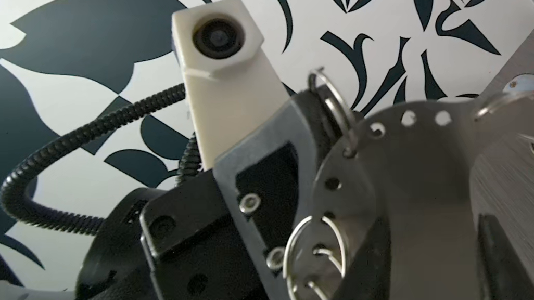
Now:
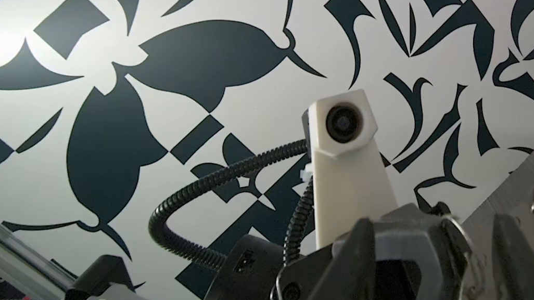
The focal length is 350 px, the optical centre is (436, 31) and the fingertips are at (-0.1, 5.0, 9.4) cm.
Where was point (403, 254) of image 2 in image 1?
[279, 140]
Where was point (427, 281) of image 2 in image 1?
[302, 160]
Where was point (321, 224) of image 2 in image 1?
[206, 155]
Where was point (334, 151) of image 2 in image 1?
[208, 69]
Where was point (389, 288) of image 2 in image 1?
[274, 193]
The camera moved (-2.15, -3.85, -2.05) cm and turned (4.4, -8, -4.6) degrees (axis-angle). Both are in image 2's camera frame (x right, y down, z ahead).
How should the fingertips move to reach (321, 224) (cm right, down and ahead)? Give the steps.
Same point in image 1: (206, 155)
Lens distortion: small, but non-square pixels can throw off triangulation
Estimated depth ≈ 18.8 cm
Right of the camera ≈ -6.1 cm
Down from the camera ≈ 9.7 cm
Offset = (right, down, depth) − fingertips = (-6.1, 9.7, 18.8) − (-0.1, 5.0, 9.4) = (-6.0, 4.7, 9.4) cm
Between the fingers? no
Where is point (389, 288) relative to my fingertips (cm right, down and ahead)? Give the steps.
Same point in image 1: (274, 193)
Lens distortion: small, but non-square pixels can throw off triangulation
Estimated depth ≈ 15.0 cm
Right of the camera ≈ -2.0 cm
Down from the camera ≈ 10.4 cm
Offset = (right, down, depth) − fingertips = (-2.0, 10.4, 15.0) − (-0.1, 5.0, 9.4) = (-1.9, 5.4, 5.6) cm
Between the fingers? no
